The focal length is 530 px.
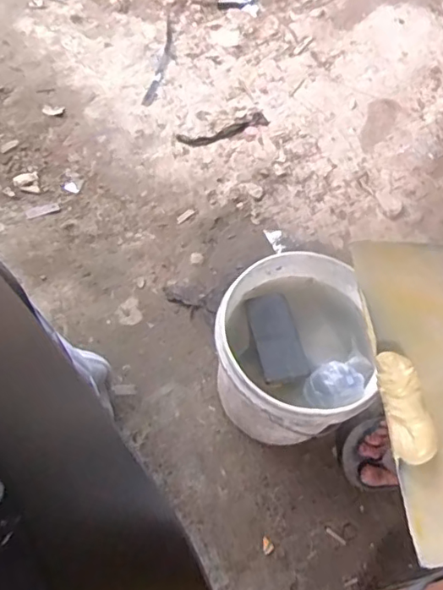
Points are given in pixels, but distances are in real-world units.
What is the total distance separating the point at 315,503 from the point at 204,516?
190mm

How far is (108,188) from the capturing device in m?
1.16

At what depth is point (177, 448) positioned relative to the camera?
0.92 meters

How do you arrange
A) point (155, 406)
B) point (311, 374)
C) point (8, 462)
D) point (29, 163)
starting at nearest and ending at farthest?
point (8, 462)
point (311, 374)
point (155, 406)
point (29, 163)

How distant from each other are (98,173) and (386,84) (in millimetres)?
741

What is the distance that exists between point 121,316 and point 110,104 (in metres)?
0.54

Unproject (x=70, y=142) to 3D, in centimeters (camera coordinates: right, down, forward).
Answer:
(-33.7, -34.1, 121.2)

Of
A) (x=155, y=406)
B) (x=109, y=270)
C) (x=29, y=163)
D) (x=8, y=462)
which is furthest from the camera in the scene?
(x=29, y=163)

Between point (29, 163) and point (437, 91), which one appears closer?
point (29, 163)

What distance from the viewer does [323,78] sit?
1.33 m

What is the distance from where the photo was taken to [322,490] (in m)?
0.91

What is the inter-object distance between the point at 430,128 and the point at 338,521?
0.92m

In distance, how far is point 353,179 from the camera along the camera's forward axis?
120.7 cm

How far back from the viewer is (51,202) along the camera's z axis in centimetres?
115.0

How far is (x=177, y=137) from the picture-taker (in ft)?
4.05

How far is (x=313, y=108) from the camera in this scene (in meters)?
1.28

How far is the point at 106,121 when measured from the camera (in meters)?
1.23

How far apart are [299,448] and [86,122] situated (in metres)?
0.85

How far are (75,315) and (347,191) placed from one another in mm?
643

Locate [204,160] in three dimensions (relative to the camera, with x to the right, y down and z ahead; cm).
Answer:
(-3.9, -30.4, 121.1)

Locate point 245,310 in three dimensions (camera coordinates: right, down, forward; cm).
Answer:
(3.8, 2.5, 84.4)

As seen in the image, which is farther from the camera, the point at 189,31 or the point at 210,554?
the point at 189,31

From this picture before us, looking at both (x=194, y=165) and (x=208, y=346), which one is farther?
(x=194, y=165)
